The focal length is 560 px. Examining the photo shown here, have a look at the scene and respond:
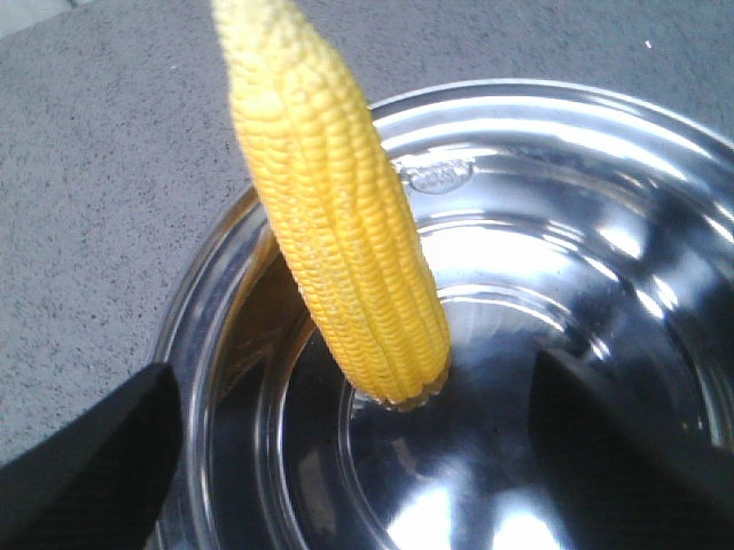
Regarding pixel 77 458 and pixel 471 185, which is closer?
pixel 77 458

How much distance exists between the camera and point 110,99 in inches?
17.03

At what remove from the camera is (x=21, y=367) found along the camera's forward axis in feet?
1.15

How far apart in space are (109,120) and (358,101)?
13.51 inches

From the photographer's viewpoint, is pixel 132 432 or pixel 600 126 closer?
pixel 132 432

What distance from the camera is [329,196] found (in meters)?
0.14

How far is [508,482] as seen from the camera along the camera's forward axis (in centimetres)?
22.8

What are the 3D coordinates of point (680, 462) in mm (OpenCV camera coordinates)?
(43, 27, 73)

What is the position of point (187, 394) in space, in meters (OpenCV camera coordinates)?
(-0.054, 0.047, 0.185)

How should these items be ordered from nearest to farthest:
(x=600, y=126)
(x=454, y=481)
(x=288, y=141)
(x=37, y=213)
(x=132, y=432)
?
1. (x=132, y=432)
2. (x=288, y=141)
3. (x=600, y=126)
4. (x=454, y=481)
5. (x=37, y=213)

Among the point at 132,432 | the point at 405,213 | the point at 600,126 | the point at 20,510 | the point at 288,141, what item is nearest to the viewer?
the point at 20,510

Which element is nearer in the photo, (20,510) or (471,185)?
(20,510)

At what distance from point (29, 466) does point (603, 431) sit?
0.269 ft

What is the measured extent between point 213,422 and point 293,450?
6.1 centimetres

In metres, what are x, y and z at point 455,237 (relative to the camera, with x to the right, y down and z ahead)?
(0.049, -0.007, 0.264)

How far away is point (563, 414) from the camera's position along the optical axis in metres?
0.10

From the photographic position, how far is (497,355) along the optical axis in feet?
0.84

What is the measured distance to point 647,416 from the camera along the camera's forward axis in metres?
0.09

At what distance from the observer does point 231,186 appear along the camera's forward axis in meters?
0.38

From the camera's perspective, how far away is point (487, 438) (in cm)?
23.7

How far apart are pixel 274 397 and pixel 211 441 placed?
5.8cm

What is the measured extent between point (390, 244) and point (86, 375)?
262 millimetres

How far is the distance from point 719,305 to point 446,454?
118mm
